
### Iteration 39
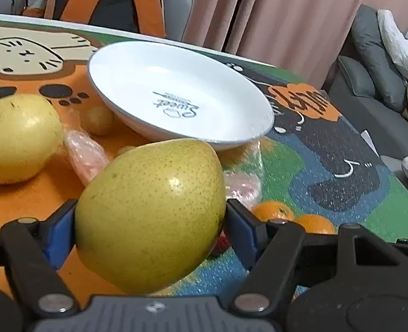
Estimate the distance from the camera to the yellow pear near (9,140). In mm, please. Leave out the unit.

185

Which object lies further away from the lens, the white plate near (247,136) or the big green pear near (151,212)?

white plate


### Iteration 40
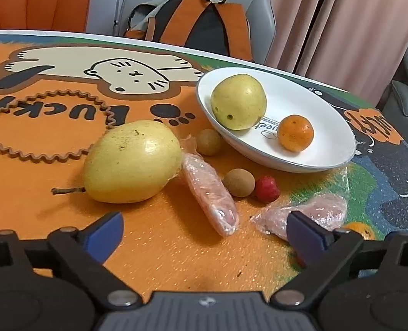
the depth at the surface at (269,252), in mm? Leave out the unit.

223


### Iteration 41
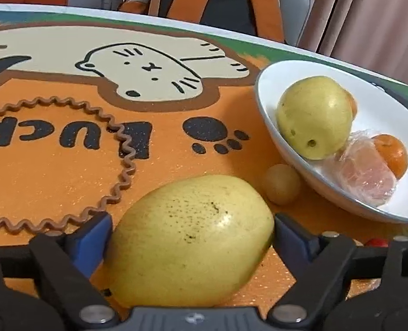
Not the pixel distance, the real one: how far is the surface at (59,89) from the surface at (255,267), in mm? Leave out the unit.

219

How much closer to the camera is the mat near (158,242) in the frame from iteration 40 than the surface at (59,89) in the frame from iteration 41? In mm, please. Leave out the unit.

49

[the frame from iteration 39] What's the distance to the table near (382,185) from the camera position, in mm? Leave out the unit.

412

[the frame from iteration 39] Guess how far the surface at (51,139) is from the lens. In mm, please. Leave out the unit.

210

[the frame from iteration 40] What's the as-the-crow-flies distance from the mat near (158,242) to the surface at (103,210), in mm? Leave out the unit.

51

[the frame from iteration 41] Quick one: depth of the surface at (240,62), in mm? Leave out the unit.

369

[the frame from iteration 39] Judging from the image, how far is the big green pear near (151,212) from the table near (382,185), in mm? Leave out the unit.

397

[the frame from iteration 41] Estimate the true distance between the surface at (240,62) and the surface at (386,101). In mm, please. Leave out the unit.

175

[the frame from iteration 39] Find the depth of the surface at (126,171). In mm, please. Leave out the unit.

124

